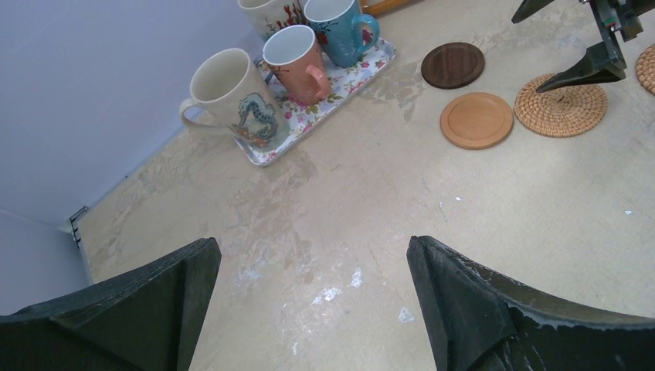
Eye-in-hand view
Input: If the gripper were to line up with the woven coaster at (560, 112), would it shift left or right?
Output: The woven coaster at (560, 112)? right.
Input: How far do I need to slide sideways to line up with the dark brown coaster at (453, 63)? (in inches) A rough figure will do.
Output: 7 in right to line up with the dark brown coaster at (453, 63).
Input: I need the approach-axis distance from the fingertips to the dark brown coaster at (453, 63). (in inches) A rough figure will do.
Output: Roughly 15 in ahead of the tips.
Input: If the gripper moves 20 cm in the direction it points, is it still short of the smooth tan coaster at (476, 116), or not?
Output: Yep
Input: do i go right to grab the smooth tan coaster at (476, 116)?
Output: Yep
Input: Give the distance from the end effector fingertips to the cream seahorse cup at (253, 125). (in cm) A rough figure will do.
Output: Roughly 36 cm.
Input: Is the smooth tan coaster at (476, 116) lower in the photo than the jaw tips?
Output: Nope.
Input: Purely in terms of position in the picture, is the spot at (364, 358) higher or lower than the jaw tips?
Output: The spot at (364, 358) is lower in the picture.
